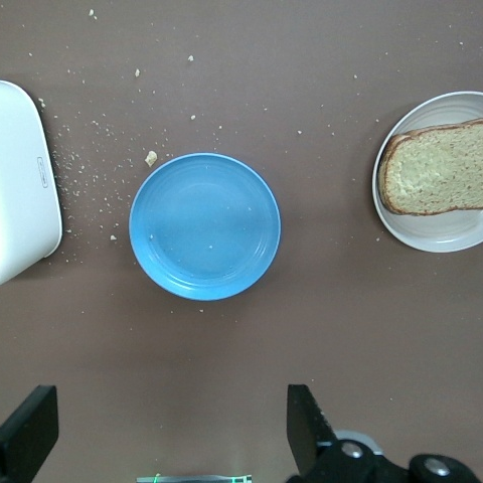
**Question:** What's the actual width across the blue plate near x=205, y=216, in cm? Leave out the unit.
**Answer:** 19.7

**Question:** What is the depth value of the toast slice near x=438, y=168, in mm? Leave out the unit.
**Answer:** 479

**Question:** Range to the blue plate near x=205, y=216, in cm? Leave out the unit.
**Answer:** 52.5

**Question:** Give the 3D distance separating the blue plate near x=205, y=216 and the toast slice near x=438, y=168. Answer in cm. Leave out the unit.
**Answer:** 29.7

